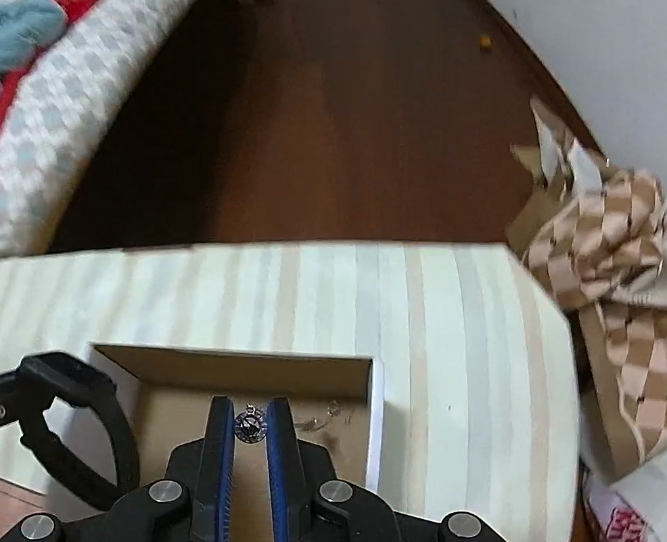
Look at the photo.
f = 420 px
Estimate depth: pixel [531, 328]. (in m) Tell me briefly. From the viewpoint of this photo, pixel [531, 328] is 0.272 m away.
How much more depth does pixel [245, 188] have than pixel [295, 300]? (in m) Tell me briefly. The additional distance from the camera to pixel [245, 188], beyond pixel [295, 300], is 0.694 m.
Estimate how far from the lens pixel [589, 332] is. (in m) Tell me briefly. Pixel [589, 332] is at a depth of 0.495 m.
Work out how far pixel [584, 488] is from the camera's viewpoint. (in m) Tell me briefly. Pixel [584, 488] appears at a camera distance of 0.547 m.
Pick the farther one: pixel [509, 415] or pixel [379, 256]. Tell me briefly. Between pixel [379, 256] and pixel [509, 415], the one that lies farther from the camera is pixel [379, 256].
Kindly provide the distance between pixel [245, 188] and pixel [295, 300]. (in m) Tell me briefly. Measured in 3D, the distance from pixel [245, 188] to pixel [295, 300] is 0.753 m.
